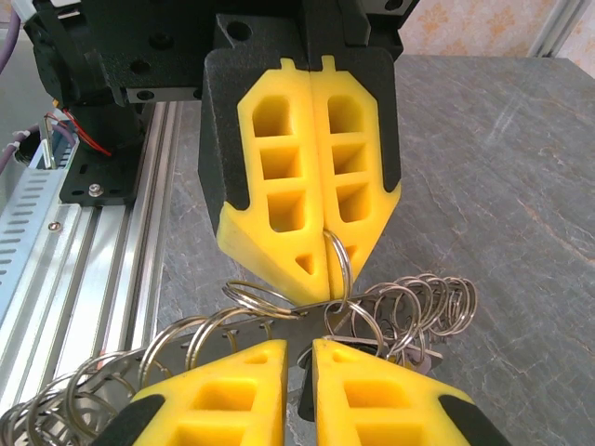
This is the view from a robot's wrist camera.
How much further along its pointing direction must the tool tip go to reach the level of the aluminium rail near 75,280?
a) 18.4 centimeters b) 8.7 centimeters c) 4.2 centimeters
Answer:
a
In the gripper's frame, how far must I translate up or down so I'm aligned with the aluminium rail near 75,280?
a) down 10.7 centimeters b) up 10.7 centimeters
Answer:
a
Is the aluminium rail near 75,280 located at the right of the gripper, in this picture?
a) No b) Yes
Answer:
a
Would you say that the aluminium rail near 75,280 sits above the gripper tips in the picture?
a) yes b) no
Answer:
a
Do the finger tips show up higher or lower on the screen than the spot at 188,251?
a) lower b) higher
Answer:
a
